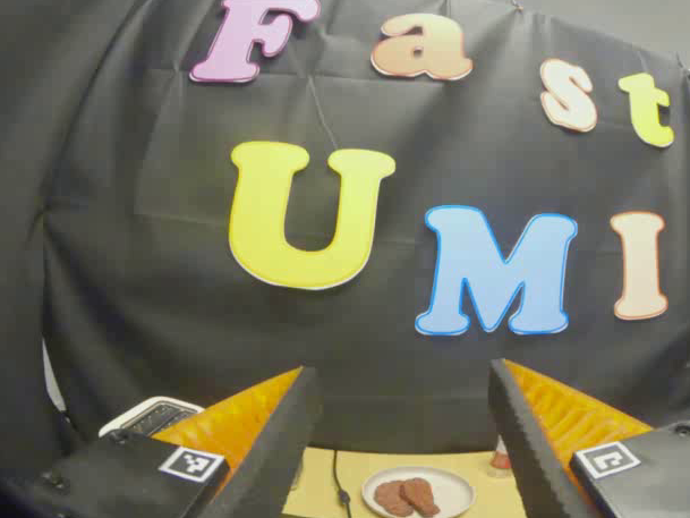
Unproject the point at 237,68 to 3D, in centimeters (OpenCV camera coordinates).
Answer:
(-25.9, -46.7, 68.0)

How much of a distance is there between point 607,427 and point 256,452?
105 mm

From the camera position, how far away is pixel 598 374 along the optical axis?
0.67 meters

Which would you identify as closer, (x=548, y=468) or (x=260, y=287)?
(x=548, y=468)

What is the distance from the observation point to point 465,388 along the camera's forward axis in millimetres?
700

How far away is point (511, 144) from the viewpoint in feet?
2.20

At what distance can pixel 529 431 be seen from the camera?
90mm

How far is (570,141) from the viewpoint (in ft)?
2.19

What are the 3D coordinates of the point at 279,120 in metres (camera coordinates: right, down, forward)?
(-0.142, -0.314, 0.682)

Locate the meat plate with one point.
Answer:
(416, 492)

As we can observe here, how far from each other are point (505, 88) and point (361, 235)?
50.7cm

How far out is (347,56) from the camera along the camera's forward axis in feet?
2.29

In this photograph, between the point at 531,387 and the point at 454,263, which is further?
the point at 454,263

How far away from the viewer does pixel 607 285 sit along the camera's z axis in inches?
25.83

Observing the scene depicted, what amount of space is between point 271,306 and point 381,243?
0.26 meters

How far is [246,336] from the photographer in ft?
2.33

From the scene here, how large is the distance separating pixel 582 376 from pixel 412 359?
1.372 feet

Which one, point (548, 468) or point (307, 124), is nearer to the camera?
point (548, 468)
